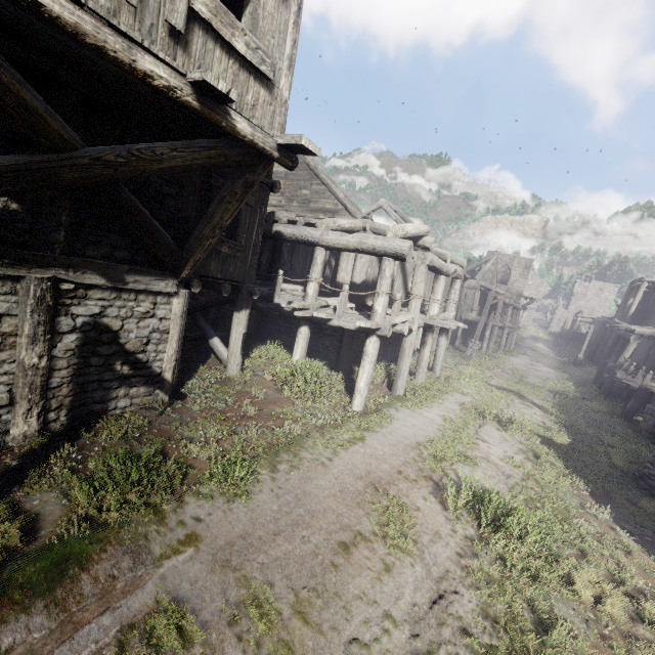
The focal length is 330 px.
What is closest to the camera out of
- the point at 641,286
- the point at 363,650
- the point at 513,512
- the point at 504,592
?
the point at 363,650

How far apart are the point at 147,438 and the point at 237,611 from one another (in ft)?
12.1

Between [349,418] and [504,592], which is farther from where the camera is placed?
[349,418]

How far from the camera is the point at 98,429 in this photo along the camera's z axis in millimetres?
6121

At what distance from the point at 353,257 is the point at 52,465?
9980mm

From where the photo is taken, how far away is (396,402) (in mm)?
10227

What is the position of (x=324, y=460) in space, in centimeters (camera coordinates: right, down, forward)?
(-5, 261, 645)

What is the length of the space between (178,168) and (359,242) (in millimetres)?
5581

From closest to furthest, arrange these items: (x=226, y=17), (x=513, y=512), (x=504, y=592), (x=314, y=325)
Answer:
1. (x=226, y=17)
2. (x=504, y=592)
3. (x=513, y=512)
4. (x=314, y=325)

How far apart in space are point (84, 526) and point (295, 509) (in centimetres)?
279

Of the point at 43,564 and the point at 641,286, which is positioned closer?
the point at 43,564

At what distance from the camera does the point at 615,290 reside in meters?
58.9

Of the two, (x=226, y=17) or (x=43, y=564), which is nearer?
(x=43, y=564)

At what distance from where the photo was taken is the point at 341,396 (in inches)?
382

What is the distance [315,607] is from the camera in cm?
376

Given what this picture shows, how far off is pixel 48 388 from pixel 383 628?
6.15m

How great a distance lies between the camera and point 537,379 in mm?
20469

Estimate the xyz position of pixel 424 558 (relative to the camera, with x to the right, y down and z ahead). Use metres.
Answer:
(1.39, 3.32, 4.71)

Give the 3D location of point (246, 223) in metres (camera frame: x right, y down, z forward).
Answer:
(-2.06, -2.63, 8.29)

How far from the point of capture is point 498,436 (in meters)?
9.45

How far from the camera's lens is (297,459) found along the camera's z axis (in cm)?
636

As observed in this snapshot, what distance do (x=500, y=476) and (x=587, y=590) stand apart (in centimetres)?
239

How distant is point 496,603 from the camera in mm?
4258
